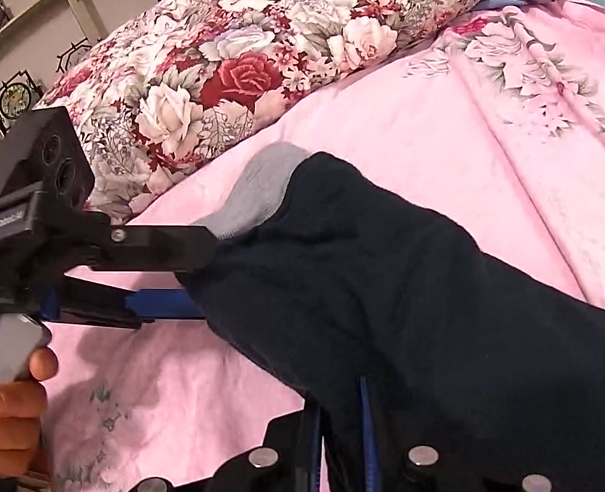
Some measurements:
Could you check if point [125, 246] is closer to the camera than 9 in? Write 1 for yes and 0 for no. 1
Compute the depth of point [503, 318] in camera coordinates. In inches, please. 5.2 in from the camera.
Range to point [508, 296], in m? Somewhere near 0.139 m.
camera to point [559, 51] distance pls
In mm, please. About 293 mm from the camera.
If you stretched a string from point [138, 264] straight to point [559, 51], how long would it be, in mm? It comes to 440 mm.
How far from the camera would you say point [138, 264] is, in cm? About 14.0 cm.
